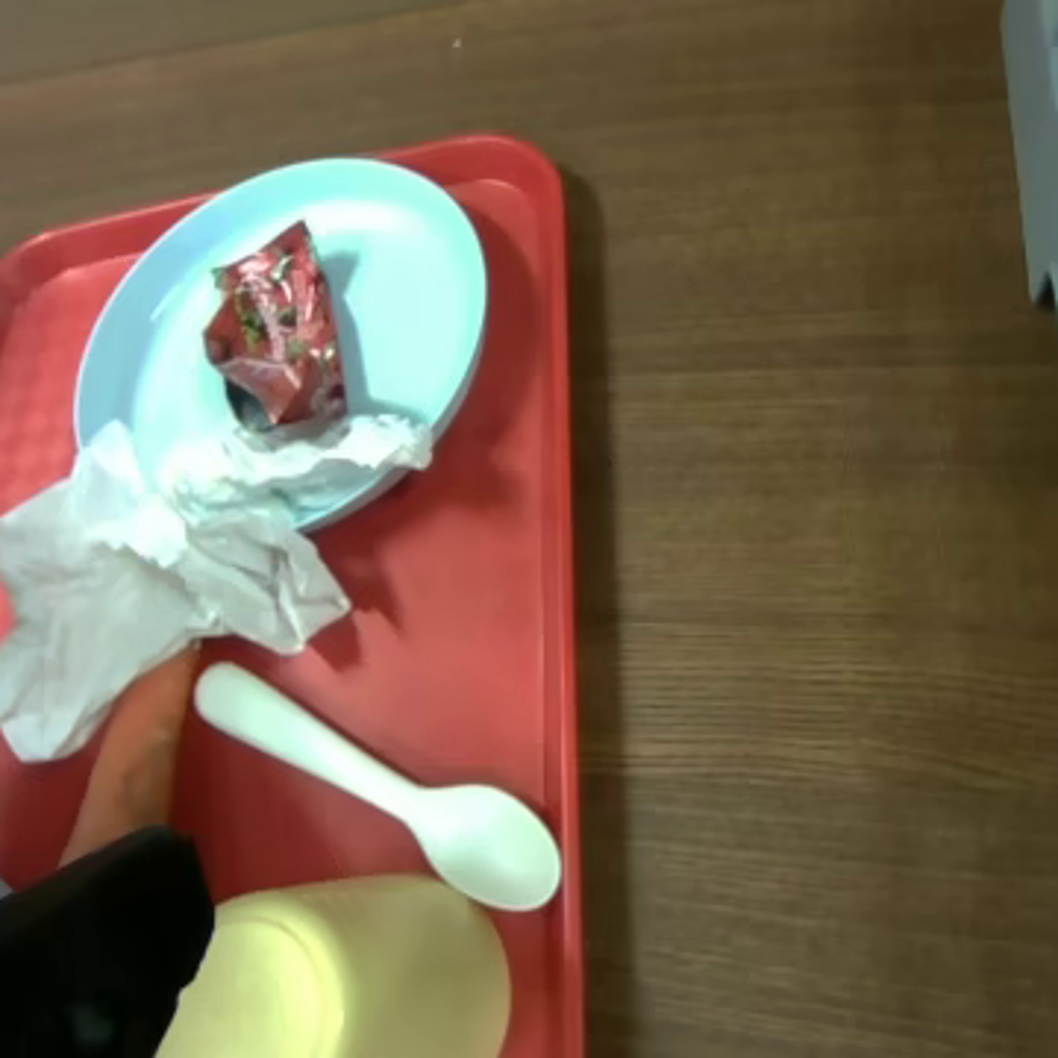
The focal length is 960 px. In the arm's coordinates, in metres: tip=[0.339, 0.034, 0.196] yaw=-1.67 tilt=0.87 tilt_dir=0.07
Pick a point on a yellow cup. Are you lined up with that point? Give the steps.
Yellow cup: pixel (351, 971)
Spot straight below the gripper: (783, 929)
Gap right in the picture ≈ -0.096 m
Gap up in the picture ≈ -0.013 m
Picture right, in the arm's axes = (cos(yaw), sin(yaw)) = (cos(-1.67), sin(-1.67)) = (-0.099, -0.995)
Picture up, in the arm's axes = (-sin(yaw), cos(yaw)) = (0.995, -0.099)
Move = gap right × picture right + gap up × picture up = -0.096 × (-0.099, -0.995) + (-0.013) × (0.995, -0.099) = (-0.003, 0.097) m
New position = tip + move = (0.339, 0.034) + (-0.003, 0.097) = (0.336, 0.131) m
Distance to move = √((-0.003)² + 0.097²) = 0.097 m
Lined up (within 0.02 m)? 0.097 ≥ 0.02, so no
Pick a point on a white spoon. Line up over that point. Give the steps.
White spoon: pixel (489, 847)
Spot straight below the gripper: (783, 929)
Gap right in the picture ≈ -0.089 m
Gap up in the picture ≈ 0.022 m
Picture right, in the arm's axes = (cos(yaw), sin(yaw)) = (cos(-1.67), sin(-1.67)) = (-0.099, -0.995)
Picture up, in the arm's axes = (-sin(yaw), cos(yaw)) = (0.995, -0.099)
Move = gap right × picture right + gap up × picture up = -0.089 × (-0.099, -0.995) + 0.022 × (0.995, -0.099) = (0.031, 0.086) m
New position = tip + move = (0.339, 0.034) + (0.031, 0.086) = (0.370, 0.120) m
Distance to move = √(0.031² + 0.086²) = 0.091 m
Already lined up (within 0.02 m)? 0.091 ≥ 0.02, so no
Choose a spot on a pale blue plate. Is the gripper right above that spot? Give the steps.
Pale blue plate: pixel (398, 239)
Spot straight below the gripper: (783, 929)
Gap right in the picture ≈ -0.151 m
Gap up in the picture ≈ 0.270 m
Picture right, in the arm's axes = (cos(yaw), sin(yaw)) = (cos(-1.67), sin(-1.67)) = (-0.099, -0.995)
Picture up, in the arm's axes = (-sin(yaw), cos(yaw)) = (0.995, -0.099)
Move = gap right × picture right + gap up × picture up = -0.151 × (-0.099, -0.995) + 0.270 × (0.995, -0.099) = (0.284, 0.124) m
New position = tip + move = (0.339, 0.034) + (0.284, 0.124) = (0.623, 0.158) m
Distance to move = √(0.284² + 0.124²) = 0.310 m
Lined up (within 0.02 m)? 0.310 ≥ 0.02, so no
